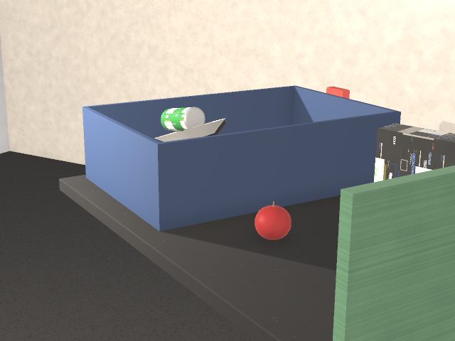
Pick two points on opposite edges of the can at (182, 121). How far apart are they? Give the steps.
Actual size ≈ 4.9 cm
Opposite edges: (182, 108), (183, 130)
Size in pixels = sqrt((183 - 182)^2 + (130 - 108)^2) = 22 px
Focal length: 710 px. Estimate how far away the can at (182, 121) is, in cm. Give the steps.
Depth = focal length * actual size / size in pixels = 710 * 4.9 / 22 = 158.1 cm
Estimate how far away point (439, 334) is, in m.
0.91
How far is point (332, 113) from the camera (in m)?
1.78
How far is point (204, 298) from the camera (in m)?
1.12
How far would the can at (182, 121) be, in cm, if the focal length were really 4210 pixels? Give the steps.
Depth = focal length * actual size / size in pixels = 4210 * 4.9 / 22 = 937.7 cm
